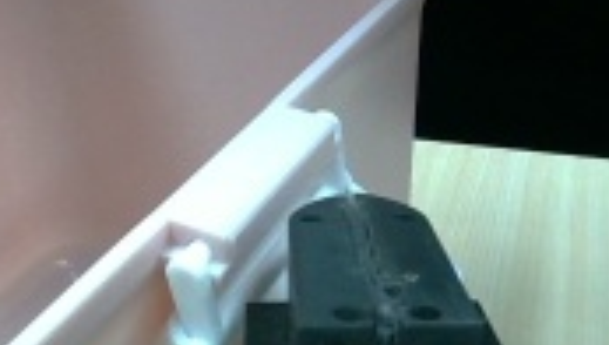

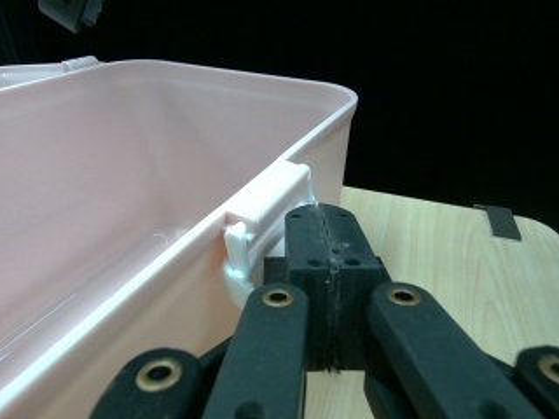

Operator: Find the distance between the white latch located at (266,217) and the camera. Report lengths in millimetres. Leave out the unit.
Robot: 86
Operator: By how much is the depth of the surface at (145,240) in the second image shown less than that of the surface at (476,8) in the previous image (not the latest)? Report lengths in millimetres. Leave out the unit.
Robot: 511
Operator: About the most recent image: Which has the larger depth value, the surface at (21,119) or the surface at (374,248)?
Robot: surface at (374,248)
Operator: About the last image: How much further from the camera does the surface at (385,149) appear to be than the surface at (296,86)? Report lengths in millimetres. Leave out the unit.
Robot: 612
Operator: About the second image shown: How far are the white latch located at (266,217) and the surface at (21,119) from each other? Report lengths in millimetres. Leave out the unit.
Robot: 180
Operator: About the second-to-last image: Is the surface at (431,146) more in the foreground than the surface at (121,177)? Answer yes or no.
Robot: No
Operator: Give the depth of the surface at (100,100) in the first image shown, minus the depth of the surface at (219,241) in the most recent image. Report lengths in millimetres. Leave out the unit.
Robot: 177
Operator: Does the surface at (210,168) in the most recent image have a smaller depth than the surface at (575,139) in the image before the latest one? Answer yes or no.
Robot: Yes
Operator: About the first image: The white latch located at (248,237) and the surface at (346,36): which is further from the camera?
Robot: surface at (346,36)
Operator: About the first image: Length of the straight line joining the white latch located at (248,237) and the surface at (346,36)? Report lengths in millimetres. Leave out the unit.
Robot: 67
